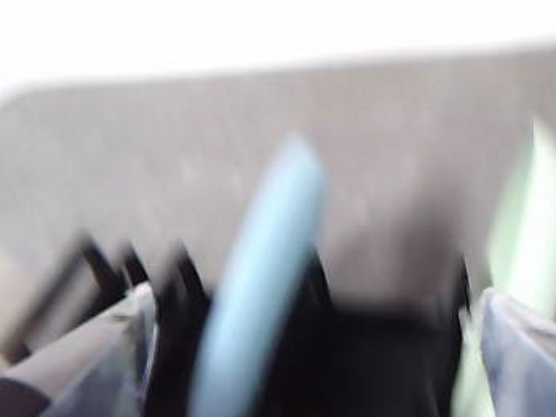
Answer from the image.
- sensor-to-rack @ column 339, row 357 distance: 54cm.
- deeper of pixel column 240, row 379 and pixel column 144, row 210: Pixel column 144, row 210.
- pixel column 304, row 242 range from camera: 43cm.
- distance from pixel column 168, row 112 to pixel column 242, row 313: 55cm.
- depth to pixel column 168, row 112: 90cm.
